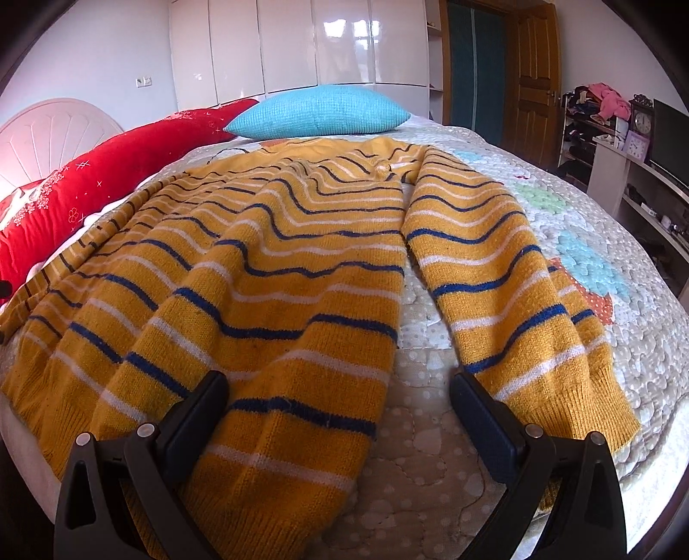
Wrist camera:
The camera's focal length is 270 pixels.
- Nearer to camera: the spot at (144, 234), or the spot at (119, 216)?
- the spot at (144, 234)
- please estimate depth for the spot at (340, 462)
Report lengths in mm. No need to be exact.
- 70 millimetres
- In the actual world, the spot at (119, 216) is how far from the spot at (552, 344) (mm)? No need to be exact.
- 436 millimetres
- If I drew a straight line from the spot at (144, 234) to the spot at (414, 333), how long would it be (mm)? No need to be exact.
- 272 millimetres
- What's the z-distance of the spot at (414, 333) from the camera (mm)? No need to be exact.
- 118 millimetres
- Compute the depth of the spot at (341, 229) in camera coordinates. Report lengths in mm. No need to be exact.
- 180 millimetres
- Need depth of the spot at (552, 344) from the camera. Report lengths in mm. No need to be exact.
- 81 millimetres
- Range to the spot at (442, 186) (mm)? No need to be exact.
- 193 millimetres
